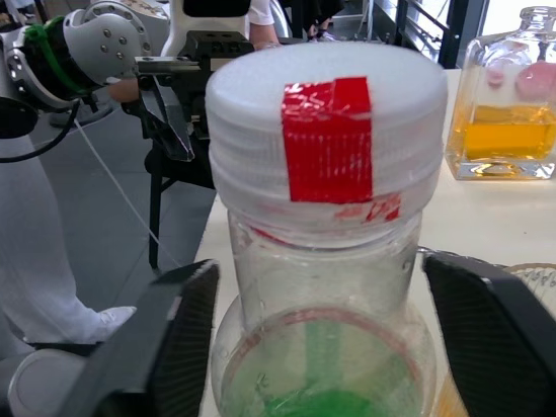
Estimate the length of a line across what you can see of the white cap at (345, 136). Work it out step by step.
Actual span ≈ 3.7 cm
Endpoints: (211, 136), (441, 136)
Apparent span = 441 - 211 = 230 px
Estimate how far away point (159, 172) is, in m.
1.090
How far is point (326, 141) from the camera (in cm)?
5.6
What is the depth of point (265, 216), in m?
0.066
